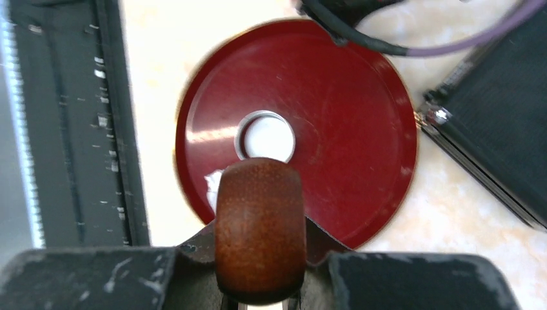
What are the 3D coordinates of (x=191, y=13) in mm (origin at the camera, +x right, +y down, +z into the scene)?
(-109, -189, 365)

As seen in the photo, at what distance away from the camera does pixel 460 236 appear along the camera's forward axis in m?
0.360

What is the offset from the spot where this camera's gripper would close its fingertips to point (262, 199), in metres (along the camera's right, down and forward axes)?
(0.001, -0.010, -0.083)

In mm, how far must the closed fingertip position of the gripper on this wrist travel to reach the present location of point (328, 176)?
224

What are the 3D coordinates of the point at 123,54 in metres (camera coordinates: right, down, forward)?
(-0.202, -0.138, 0.372)

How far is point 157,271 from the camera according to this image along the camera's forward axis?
0.032 m

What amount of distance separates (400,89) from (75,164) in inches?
17.10

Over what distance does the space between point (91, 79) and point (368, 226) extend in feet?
1.360

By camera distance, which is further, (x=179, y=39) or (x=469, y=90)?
(x=179, y=39)

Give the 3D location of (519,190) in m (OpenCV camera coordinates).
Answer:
(0.263, 0.036, 0.295)

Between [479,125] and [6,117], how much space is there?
0.585 m

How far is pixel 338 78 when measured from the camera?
35.6 centimetres

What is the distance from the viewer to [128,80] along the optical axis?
373 mm

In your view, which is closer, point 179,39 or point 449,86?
point 449,86

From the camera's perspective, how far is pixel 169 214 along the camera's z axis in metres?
0.375

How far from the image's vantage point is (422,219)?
1.186 ft

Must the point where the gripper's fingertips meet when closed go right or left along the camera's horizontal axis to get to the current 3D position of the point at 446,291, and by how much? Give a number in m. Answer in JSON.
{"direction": "right", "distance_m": 0.023}

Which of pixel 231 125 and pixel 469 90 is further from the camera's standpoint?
pixel 231 125

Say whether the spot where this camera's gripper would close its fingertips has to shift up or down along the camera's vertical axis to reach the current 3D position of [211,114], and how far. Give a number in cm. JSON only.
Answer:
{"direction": "up", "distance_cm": 7.6}

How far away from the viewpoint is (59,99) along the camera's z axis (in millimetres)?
371

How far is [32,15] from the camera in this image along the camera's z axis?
0.367 meters

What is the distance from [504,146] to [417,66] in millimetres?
137

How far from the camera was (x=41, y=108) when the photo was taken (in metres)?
0.372

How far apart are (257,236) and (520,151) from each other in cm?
34.9

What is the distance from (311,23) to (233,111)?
14.5 centimetres
